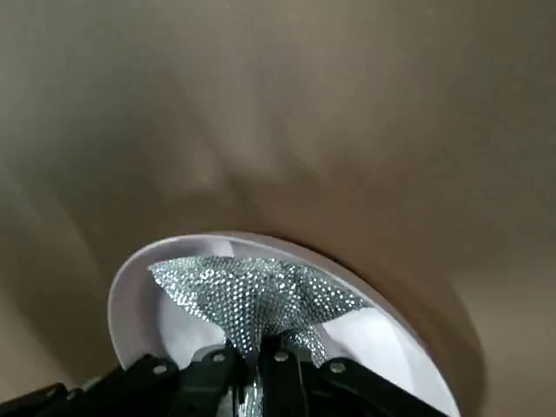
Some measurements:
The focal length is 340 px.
**How far back from the lens is the silver sponge seen at (251, 299) (metres)?**
0.125 m.

**Say how far pixel (491, 401) is from the silver sponge seen at (251, 299). Use metres.**
0.113 m.

**Which is nearer to the camera, would you say: pixel (473, 106) or pixel (72, 201)?**
Pixel (473, 106).

**Of pixel (491, 401) and pixel (491, 148), which has the smaller depth?**
Pixel (491, 148).

**Work out how far pixel (151, 62) is from the camera's viewpoint. Use metres.**
0.134 m.

